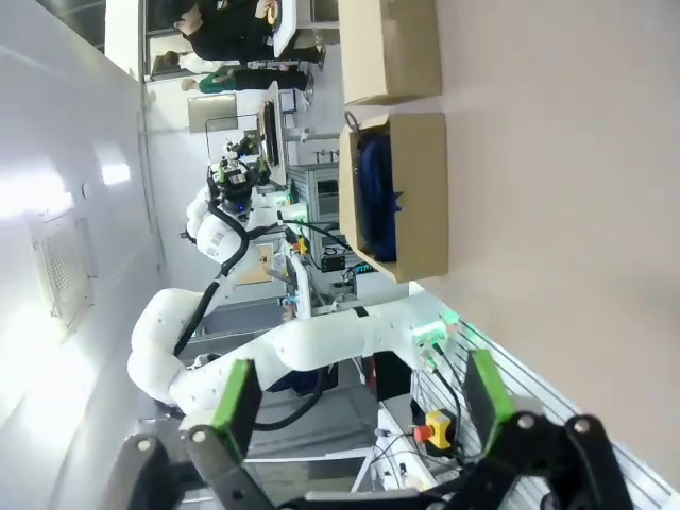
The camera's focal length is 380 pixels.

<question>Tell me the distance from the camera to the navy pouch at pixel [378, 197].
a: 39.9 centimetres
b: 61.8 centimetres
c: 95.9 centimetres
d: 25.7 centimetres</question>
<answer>b</answer>
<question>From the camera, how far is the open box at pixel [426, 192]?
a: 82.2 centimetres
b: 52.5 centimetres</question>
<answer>b</answer>
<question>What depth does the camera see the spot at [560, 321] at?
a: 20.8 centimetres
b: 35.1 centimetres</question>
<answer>b</answer>
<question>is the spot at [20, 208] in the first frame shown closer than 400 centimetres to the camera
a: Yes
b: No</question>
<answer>a</answer>
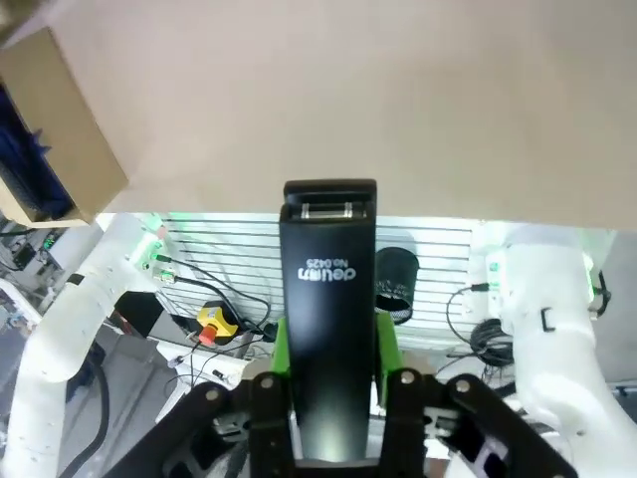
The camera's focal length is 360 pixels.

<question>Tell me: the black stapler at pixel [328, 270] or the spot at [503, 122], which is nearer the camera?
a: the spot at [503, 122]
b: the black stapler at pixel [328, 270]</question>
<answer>b</answer>
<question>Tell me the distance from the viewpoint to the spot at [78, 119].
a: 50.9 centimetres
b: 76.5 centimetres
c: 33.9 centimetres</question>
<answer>c</answer>
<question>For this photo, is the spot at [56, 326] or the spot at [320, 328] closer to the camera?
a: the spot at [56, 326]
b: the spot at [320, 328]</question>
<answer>b</answer>
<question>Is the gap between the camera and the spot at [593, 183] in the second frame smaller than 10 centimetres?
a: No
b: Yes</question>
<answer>a</answer>
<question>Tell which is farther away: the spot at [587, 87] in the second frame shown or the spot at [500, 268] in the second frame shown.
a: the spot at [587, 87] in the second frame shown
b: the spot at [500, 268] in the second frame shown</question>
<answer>b</answer>
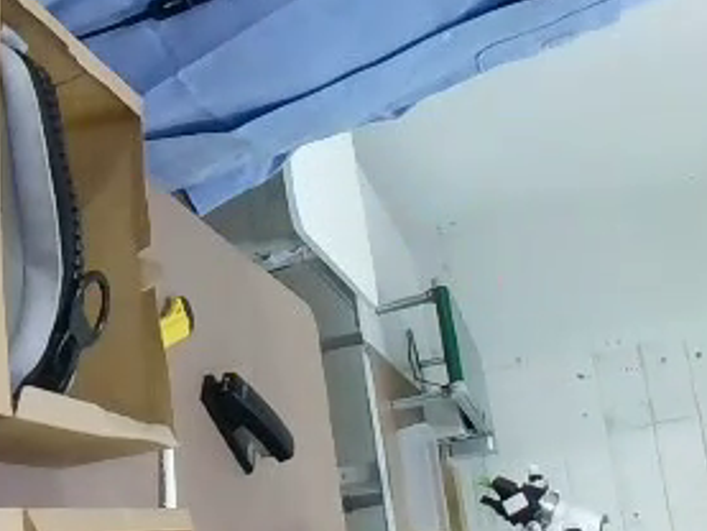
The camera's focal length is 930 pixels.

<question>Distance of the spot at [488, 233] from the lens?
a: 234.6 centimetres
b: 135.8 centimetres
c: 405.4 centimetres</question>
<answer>c</answer>
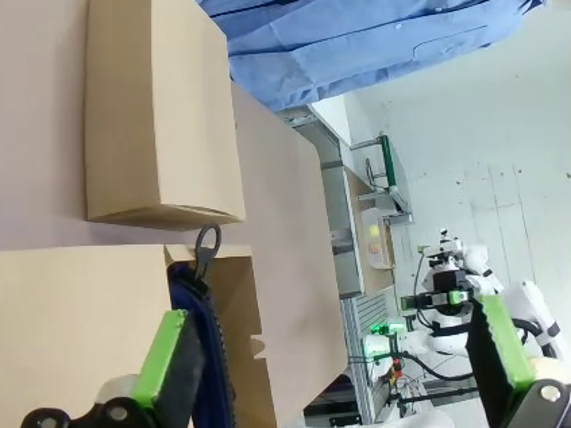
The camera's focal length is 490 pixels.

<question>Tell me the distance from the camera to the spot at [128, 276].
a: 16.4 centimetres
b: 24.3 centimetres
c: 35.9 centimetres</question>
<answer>c</answer>
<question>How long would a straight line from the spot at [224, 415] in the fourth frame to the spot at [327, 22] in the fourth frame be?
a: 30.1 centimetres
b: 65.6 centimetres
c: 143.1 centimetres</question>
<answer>b</answer>
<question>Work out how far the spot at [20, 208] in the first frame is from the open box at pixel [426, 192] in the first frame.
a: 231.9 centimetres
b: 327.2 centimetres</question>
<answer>a</answer>
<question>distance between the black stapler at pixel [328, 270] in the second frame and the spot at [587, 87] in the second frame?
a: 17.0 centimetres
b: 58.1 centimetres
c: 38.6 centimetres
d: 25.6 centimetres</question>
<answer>d</answer>
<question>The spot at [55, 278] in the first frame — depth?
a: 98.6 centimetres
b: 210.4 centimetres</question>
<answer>b</answer>
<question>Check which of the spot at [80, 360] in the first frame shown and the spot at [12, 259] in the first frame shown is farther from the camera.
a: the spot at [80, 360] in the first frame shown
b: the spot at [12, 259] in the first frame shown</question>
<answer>a</answer>
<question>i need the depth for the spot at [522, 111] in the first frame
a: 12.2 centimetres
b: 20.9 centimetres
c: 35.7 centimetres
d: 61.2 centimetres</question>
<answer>c</answer>
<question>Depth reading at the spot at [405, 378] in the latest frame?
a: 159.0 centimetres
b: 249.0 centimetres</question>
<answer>b</answer>
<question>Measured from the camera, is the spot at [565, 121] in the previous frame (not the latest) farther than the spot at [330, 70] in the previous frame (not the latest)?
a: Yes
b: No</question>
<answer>a</answer>
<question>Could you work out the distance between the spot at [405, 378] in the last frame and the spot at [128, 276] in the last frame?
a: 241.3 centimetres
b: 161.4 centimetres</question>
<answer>a</answer>
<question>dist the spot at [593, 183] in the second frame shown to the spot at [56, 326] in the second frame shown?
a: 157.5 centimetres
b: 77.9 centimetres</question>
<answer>b</answer>
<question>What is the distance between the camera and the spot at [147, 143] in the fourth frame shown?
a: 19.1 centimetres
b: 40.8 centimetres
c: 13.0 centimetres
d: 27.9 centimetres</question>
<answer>b</answer>
